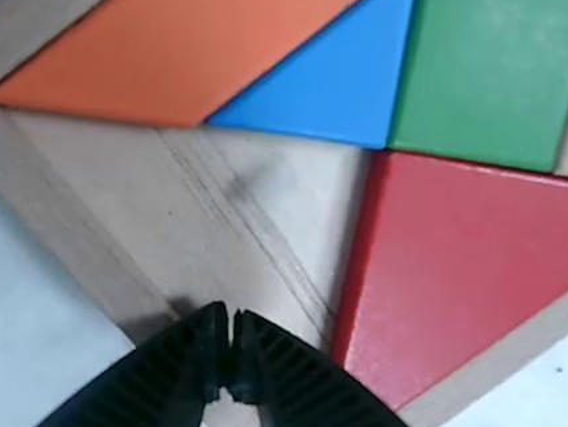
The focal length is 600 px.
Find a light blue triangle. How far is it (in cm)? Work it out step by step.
Position in the image: (332, 90)
Edge pixels: (312, 39), (387, 134)
Apparent size = sqrt((387 - 312)**2 + (134 - 39)**2) = 121 px
True size ~ 2.4 cm
Depth = focal length * true size / apparent size = 600 * 2.4 / 121 = 11.9 cm
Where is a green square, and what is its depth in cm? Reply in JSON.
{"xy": [502, 32], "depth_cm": 12.1}
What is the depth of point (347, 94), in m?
0.119
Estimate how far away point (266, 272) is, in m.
0.129
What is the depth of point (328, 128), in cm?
12.0
